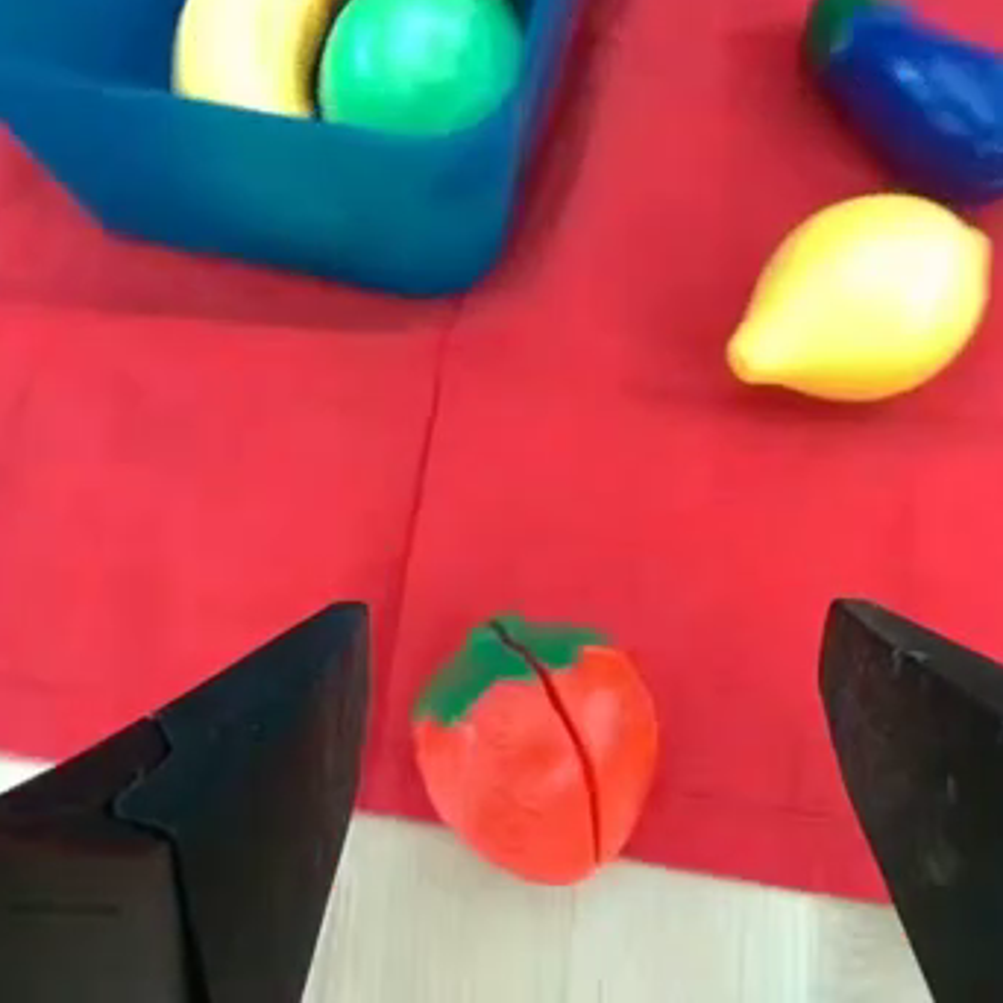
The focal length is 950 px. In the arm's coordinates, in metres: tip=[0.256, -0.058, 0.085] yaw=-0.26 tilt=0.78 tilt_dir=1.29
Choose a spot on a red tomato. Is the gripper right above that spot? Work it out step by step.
Red tomato: pixel (538, 746)
Going straight down, the gripper lands at: (546, 722)
Error right in the image ≈ -0.001 m
Error up in the image ≈ -0.003 m
Image right, in the arm's axes = (cos(yaw), sin(yaw)) = (cos(-0.26), sin(-0.26)) = (0.966, -0.257)
Image up, in the arm's axes = (-sin(yaw), cos(yaw)) = (0.257, 0.966)
Move = error right × image right + error up × image up = -0.001 × (0.966, -0.257) + (-0.003) × (0.257, 0.966) = (-0.002, -0.003) m
Target = tip + move = (0.256, -0.058) + (-0.002, -0.003) = (0.254, -0.061) m
Length of the move = √((-0.002)² + (-0.003)²) = 0.004 m
Lined up (within 0.02 m)? 0.004 < 0.02, so yes
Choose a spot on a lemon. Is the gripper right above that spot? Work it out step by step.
Lemon: pixel (863, 294)
Going straight down, the gripper lands at: (546, 722)
Error right in the image ≈ 0.067 m
Error up in the image ≈ 0.087 m
Image right, in the arm's axes = (cos(yaw), sin(yaw)) = (cos(-0.26), sin(-0.26)) = (0.966, -0.257)
Image up, in the arm's axes = (-sin(yaw), cos(yaw)) = (0.257, 0.966)
Move = error right × image right + error up × image up = 0.067 × (0.966, -0.257) + 0.087 × (0.257, 0.966) = (0.087, 0.067) m
Target = tip + move = (0.256, -0.058) + (0.087, 0.067) = (0.343, 0.009) m
Length of the move = √(0.087² + 0.067²) = 0.110 m
Lined up (within 0.02 m)? 0.110 ≥ 0.02, so no
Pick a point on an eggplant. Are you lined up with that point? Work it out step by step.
Eggplant: pixel (942, 101)
Going straight down, the gripper lands at: (546, 722)
Error right in the image ≈ 0.099 m
Error up in the image ≈ 0.148 m
Image right, in the arm's axes = (cos(yaw), sin(yaw)) = (cos(-0.26), sin(-0.26)) = (0.966, -0.257)
Image up, in the arm's axes = (-sin(yaw), cos(yaw)) = (0.257, 0.966)
Move = error right × image right + error up × image up = 0.099 × (0.966, -0.257) + 0.148 × (0.257, 0.966) = (0.134, 0.118) m
Target = tip + move = (0.256, -0.058) + (0.134, 0.118) = (0.390, 0.060) m
Length of the move = √(0.134² + 0.118²) = 0.179 m
Lined up (within 0.02 m)? 0.179 ≥ 0.02, so no
